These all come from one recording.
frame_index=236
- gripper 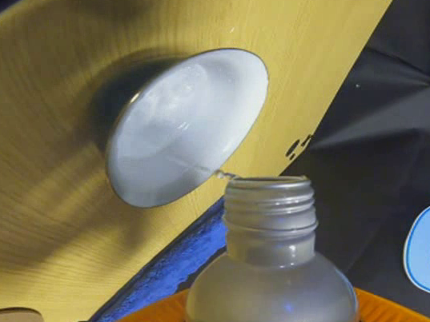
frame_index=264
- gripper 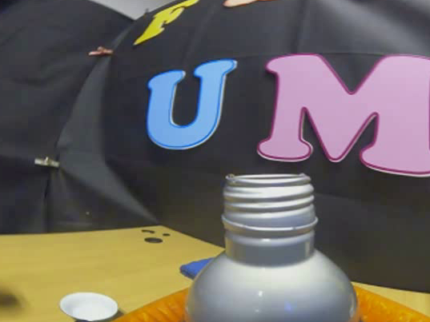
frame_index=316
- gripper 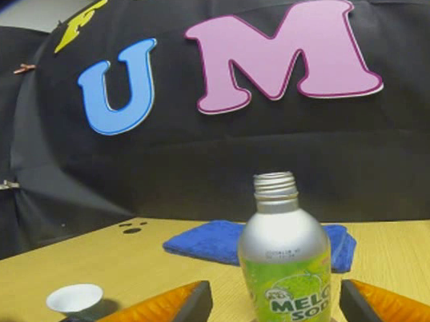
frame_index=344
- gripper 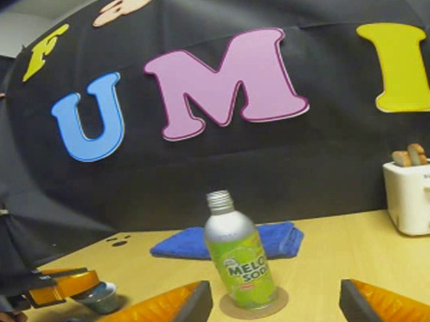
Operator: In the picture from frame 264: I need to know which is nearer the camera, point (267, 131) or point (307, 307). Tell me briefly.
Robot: Pretty sure it's point (307, 307).
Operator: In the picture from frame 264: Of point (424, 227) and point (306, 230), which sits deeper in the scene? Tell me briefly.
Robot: Point (424, 227), I'd say.
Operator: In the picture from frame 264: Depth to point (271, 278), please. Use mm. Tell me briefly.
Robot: Roughly 77 mm.
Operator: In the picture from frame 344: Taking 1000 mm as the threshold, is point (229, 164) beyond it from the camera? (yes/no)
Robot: no
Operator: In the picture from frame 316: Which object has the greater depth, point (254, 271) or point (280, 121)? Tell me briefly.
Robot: My answer is point (280, 121).
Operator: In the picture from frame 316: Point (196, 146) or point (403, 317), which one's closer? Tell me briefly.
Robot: I'd say point (403, 317).
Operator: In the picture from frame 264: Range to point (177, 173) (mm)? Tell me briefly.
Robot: Approximately 774 mm.
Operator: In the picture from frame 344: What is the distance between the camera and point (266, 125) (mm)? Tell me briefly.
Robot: Depth: 647 mm.
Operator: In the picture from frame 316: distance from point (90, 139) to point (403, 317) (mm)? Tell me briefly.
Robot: Close to 872 mm.
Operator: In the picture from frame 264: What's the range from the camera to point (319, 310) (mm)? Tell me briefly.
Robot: Point (319, 310) sits about 68 mm away.
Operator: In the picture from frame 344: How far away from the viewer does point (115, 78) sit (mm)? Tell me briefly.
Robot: Looks like 740 mm.
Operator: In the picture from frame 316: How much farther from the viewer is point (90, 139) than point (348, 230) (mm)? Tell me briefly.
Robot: The gap is 315 mm.
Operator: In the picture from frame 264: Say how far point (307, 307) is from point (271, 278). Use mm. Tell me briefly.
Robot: ~17 mm
